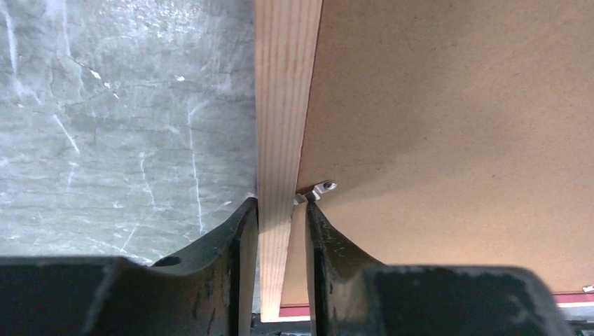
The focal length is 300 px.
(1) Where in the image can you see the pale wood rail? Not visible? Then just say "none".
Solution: (284, 106)
